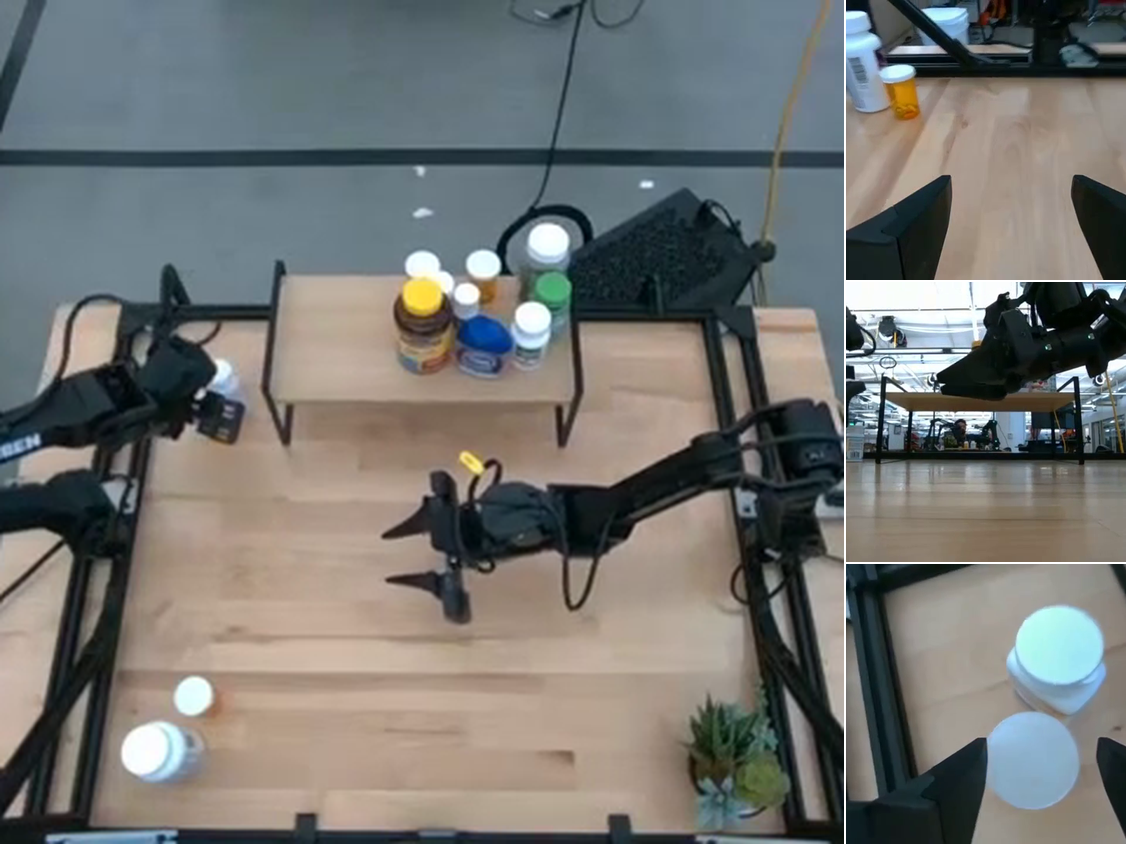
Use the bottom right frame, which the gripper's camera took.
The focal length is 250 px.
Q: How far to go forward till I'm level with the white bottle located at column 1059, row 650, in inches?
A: Approximately 0.6 inches
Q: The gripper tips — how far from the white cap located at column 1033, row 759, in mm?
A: Approximately 8 millimeters
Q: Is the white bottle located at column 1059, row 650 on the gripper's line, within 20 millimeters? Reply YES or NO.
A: NO
